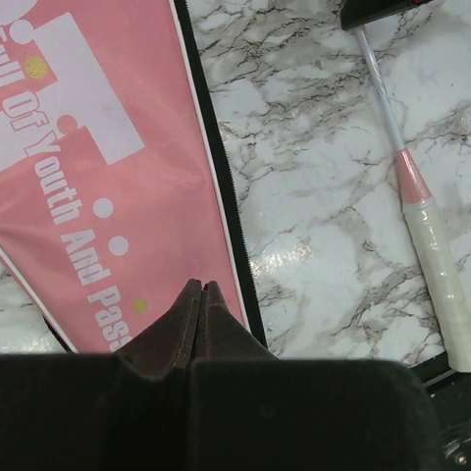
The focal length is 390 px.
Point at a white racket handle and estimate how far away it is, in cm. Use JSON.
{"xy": [423, 216], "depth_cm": 31.2}
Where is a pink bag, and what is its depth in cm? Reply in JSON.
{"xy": [56, 115], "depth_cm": 22.2}
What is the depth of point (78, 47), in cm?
21.7
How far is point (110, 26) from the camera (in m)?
0.220
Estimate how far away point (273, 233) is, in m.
0.296
